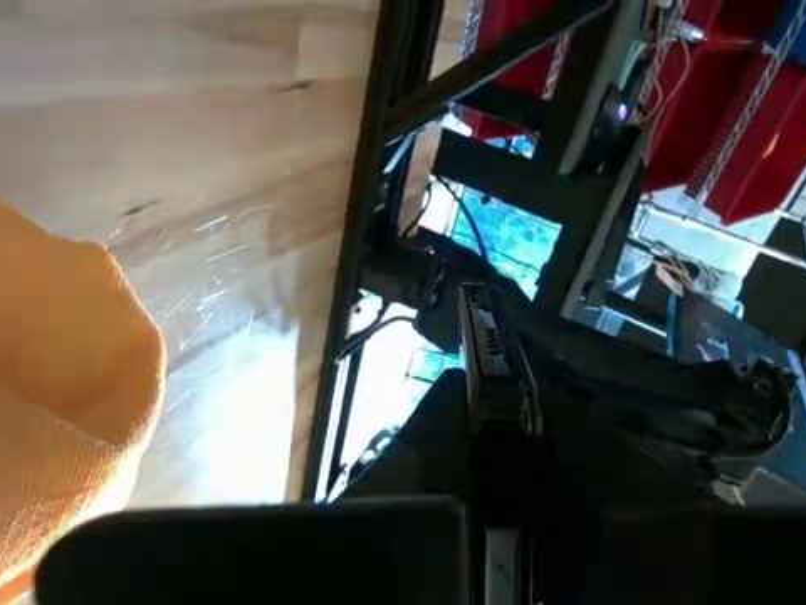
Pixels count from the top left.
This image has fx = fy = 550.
How far forward along the approach axis does the cloth at pixel (39, 343) sit relative to the gripper's fingertips in centimetres?
Answer: 8.4 cm
From the gripper's perspective, how far above or below its aim is the dark bar at pixel (487, 64) in centimetres?
Answer: Up: 8.0 cm
Compute the distance along the gripper's forward axis from the finger tips to the dark bar at pixel (487, 64). I need it in centimetres.
Answer: 33.5 cm
The gripper needs to line up with the cloth at pixel (39, 343); what side-to-side move does that take in centimetres?
Answer: Left: 16.4 cm
